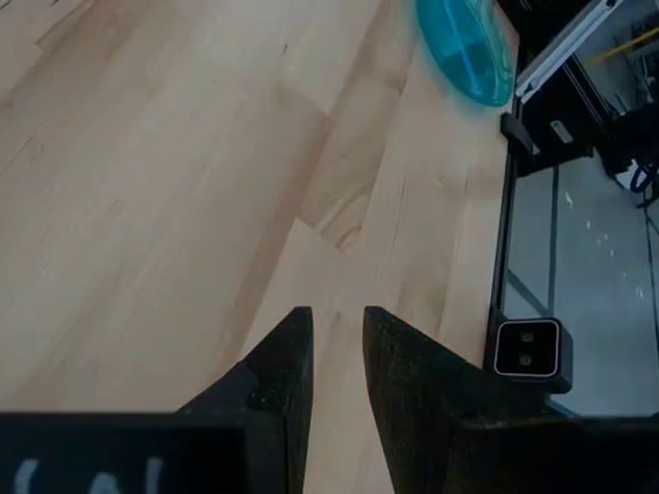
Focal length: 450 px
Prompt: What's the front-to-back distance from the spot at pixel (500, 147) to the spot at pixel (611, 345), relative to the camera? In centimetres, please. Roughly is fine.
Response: 233 cm.

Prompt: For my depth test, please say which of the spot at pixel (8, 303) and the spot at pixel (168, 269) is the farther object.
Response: The spot at pixel (168, 269).

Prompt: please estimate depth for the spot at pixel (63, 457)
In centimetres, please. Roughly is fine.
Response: 3 cm.

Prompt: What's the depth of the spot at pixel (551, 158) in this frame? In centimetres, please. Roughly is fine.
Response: 68 cm.

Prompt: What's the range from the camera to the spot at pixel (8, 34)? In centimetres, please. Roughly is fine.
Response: 17 cm.

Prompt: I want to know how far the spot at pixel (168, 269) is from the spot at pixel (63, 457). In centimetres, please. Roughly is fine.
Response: 17 cm.

